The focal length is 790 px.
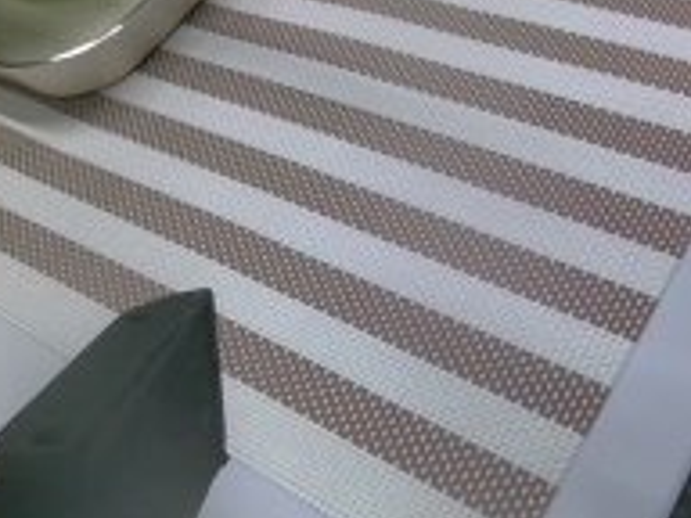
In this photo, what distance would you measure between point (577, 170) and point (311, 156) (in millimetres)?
69

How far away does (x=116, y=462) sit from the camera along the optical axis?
71mm

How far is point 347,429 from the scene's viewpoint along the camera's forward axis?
0.529 feet

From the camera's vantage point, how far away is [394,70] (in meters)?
0.218

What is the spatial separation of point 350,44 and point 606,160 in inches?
3.37

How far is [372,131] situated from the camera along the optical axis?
20.8 centimetres

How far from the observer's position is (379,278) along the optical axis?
180 mm

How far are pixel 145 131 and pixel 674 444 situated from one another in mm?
166

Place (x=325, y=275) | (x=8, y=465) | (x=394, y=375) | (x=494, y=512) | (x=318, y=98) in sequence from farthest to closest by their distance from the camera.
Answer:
(x=318, y=98)
(x=325, y=275)
(x=394, y=375)
(x=494, y=512)
(x=8, y=465)

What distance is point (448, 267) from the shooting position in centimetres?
17.7

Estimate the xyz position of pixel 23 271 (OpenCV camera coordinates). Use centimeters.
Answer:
(-8.3, 0.3, 21.3)

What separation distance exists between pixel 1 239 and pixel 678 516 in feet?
0.602

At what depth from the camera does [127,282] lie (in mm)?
201

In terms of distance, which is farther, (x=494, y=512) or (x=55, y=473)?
(x=494, y=512)

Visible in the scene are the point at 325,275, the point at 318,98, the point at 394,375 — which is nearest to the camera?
the point at 394,375

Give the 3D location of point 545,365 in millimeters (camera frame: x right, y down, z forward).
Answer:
(41, 22, 156)

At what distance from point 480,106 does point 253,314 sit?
79 mm

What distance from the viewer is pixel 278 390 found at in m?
0.171

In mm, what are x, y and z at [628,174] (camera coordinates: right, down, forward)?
(66, -20, 177)

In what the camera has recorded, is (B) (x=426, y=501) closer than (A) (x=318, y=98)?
Yes

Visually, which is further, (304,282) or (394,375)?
(304,282)

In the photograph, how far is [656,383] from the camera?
148 millimetres
